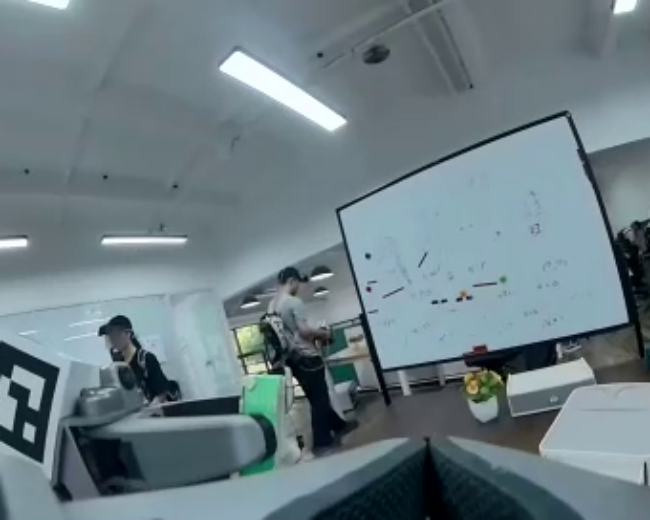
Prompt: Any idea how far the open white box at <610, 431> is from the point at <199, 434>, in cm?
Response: 56.0 cm.

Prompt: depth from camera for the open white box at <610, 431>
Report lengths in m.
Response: 0.261 m.

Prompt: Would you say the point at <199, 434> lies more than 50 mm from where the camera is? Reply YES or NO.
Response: YES.

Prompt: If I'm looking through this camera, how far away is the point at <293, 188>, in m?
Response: 4.280 m.

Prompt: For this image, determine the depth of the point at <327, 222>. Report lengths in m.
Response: 3.928 m.

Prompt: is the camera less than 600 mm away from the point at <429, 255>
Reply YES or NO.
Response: NO.

